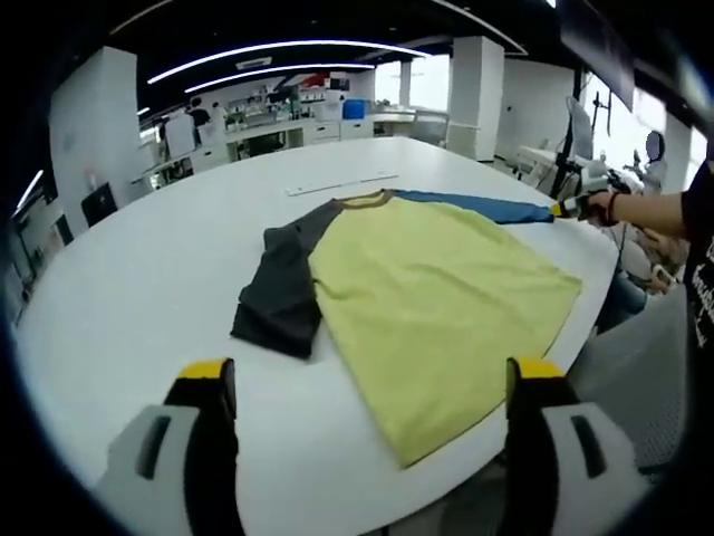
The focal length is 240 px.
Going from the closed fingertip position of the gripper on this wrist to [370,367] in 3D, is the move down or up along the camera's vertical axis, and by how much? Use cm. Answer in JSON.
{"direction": "down", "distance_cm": 4.7}

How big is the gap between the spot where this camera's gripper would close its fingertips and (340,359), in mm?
103

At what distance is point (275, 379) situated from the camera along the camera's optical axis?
0.634ft

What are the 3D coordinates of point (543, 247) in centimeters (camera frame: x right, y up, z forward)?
(34.3, 3.1, 36.4)

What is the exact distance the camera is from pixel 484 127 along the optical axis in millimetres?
3401

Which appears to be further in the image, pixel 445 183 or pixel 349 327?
pixel 445 183

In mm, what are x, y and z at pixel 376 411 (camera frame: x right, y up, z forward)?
(8, -125, 171)

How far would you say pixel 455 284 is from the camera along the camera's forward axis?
11.40 inches

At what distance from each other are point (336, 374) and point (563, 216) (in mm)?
587

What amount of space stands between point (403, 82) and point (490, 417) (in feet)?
23.688

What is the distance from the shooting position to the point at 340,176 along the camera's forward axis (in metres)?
0.619

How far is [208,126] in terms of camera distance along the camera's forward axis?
1555 millimetres

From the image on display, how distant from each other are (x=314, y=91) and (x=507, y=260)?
683.3 centimetres

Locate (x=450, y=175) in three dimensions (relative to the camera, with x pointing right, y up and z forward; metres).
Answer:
(0.250, 0.265, 0.648)

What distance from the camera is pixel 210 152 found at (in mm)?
1639

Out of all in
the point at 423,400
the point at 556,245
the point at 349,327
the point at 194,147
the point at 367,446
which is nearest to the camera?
the point at 367,446

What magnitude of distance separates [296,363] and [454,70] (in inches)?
199.99

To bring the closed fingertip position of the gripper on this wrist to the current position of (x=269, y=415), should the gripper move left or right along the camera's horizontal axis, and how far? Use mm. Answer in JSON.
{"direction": "left", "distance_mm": 84}

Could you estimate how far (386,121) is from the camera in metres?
2.504

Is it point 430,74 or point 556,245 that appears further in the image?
point 430,74

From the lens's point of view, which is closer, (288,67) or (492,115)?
(492,115)

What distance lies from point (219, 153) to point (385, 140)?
5.352ft

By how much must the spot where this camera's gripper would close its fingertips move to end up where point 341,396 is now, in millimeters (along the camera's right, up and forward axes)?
(-20, -68, 60)

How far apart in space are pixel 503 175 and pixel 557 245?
46.6 cm

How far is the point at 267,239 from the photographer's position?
1.126 feet

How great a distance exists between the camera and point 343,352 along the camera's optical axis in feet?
0.714

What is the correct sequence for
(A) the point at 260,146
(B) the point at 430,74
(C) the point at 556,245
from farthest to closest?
(B) the point at 430,74 > (A) the point at 260,146 > (C) the point at 556,245
